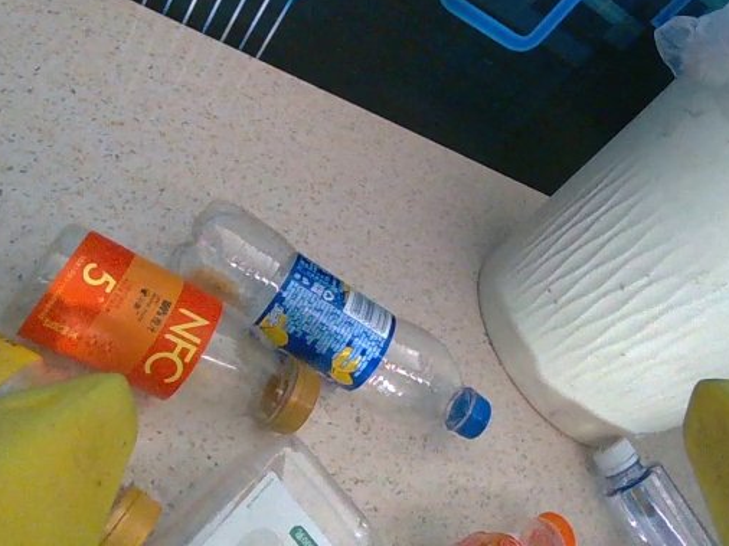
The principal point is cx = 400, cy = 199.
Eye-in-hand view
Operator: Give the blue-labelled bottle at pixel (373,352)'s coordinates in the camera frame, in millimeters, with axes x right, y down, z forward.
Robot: (-16, 93, 342)
